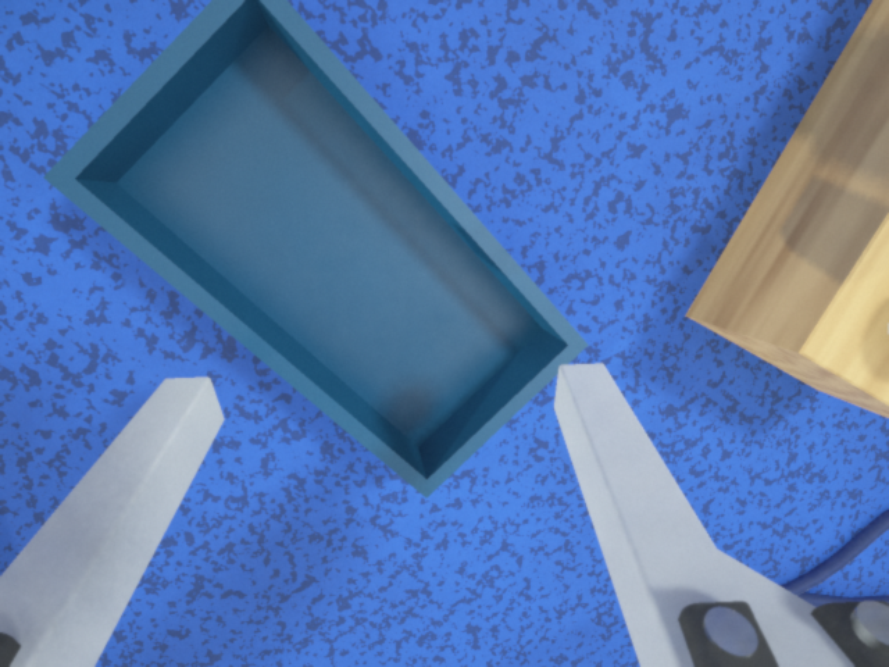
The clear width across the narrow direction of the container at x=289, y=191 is 0.049m.
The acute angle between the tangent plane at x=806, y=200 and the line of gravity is 0 deg.
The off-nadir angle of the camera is 18 deg.
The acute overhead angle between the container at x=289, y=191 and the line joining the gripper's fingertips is 49 deg.
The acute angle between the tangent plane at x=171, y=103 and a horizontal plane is 90 deg.
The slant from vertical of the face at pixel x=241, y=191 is 90 deg.
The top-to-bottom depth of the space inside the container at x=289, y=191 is 0.017m.
